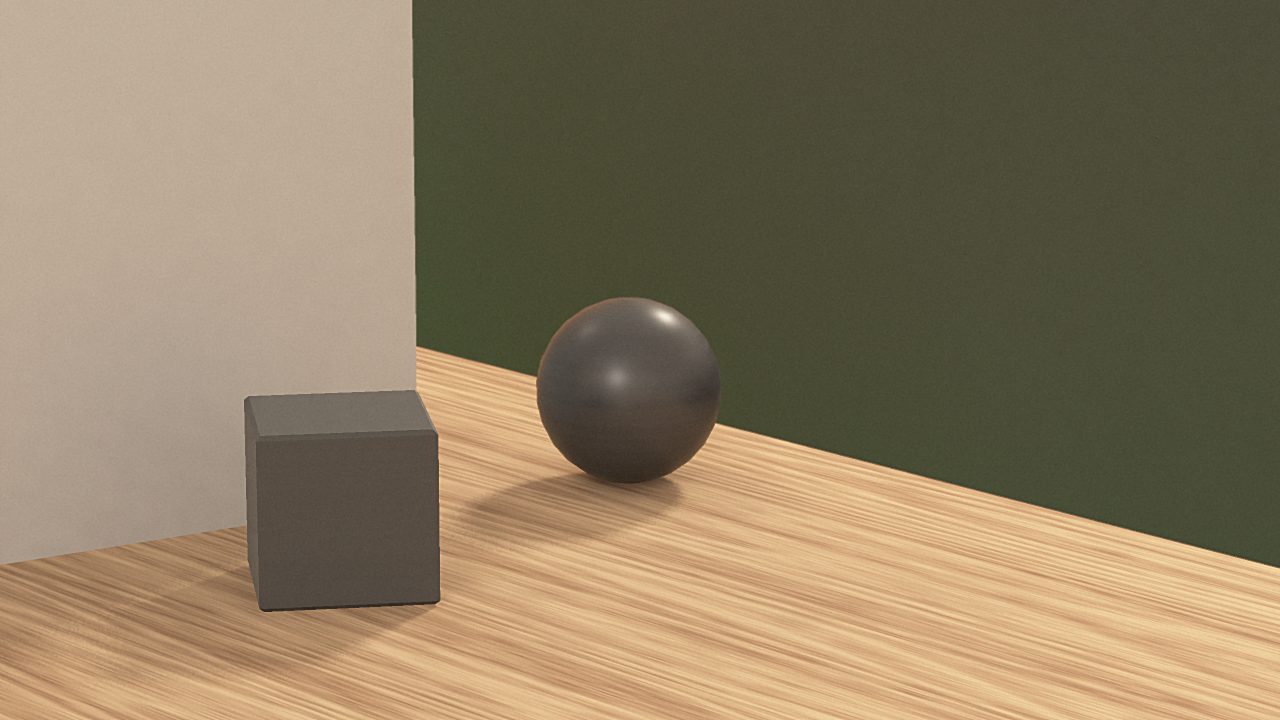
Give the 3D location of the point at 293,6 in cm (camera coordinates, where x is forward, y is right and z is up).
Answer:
(96.9, -8.7, 8.9)

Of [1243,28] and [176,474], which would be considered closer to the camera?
[176,474]

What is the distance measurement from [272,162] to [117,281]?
5.1 cm

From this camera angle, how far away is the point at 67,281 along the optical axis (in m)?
0.949

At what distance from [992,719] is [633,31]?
82.8 centimetres

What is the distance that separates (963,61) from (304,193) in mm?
558

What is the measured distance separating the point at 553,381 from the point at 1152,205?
47.3cm

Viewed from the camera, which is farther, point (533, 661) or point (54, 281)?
point (54, 281)

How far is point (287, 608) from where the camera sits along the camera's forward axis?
91.3cm

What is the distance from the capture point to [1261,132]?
4.556ft

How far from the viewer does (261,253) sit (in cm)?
97.7

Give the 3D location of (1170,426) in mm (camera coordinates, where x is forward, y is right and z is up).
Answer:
(1442, 199, -25)

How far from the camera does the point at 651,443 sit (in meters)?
1.009

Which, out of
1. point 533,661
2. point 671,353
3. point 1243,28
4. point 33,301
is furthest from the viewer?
point 1243,28

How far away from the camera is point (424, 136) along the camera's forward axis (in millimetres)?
1746

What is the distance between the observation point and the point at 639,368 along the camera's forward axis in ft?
3.296

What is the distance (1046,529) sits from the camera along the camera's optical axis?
3.235ft

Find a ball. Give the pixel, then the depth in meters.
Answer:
(628,390), 1.004 meters
